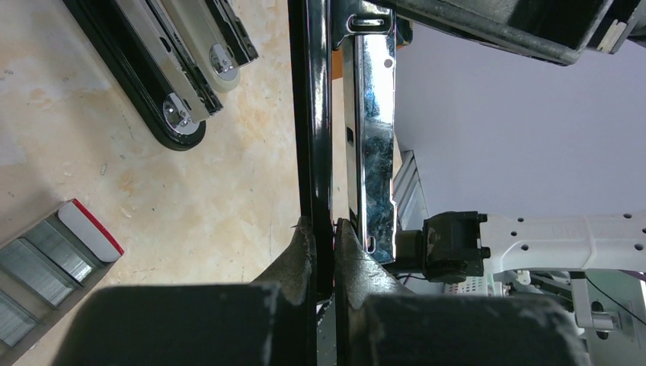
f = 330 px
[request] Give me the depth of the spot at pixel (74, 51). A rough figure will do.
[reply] About 0.18 m from the camera.
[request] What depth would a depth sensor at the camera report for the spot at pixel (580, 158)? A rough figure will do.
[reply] It's about 0.62 m away.
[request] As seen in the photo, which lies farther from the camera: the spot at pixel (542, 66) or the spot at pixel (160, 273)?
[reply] I think the spot at pixel (542, 66).
